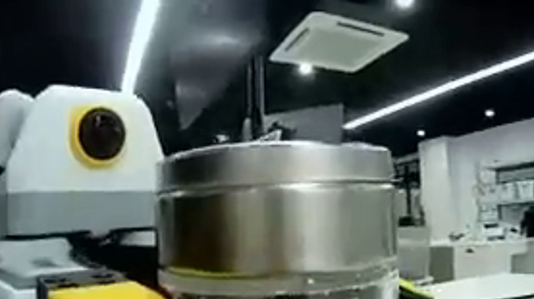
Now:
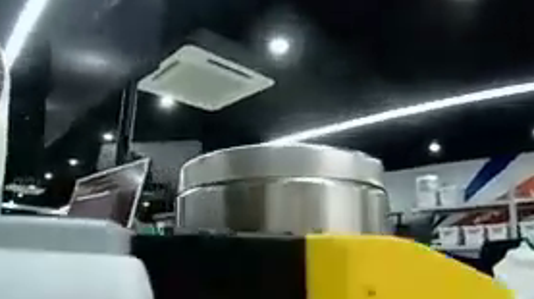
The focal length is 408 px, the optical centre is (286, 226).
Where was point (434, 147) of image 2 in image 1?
out of view
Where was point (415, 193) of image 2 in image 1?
out of view
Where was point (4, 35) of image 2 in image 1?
[126, 39]
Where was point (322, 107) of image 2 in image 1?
[460, 56]
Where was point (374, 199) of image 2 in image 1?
moved
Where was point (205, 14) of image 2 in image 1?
out of view
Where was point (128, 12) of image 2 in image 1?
out of view
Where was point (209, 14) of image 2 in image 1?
out of view
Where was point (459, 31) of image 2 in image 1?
out of view
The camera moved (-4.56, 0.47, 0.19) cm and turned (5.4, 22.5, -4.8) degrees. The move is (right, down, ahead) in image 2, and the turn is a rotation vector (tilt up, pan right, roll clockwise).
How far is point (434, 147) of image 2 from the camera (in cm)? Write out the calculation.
In image 1: out of view, so can't triangulate
Depth by eye ≈ 531.9 cm
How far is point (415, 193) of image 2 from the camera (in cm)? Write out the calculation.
In image 1: out of view, so can't triangulate
Depth by eye ≈ 548.1 cm
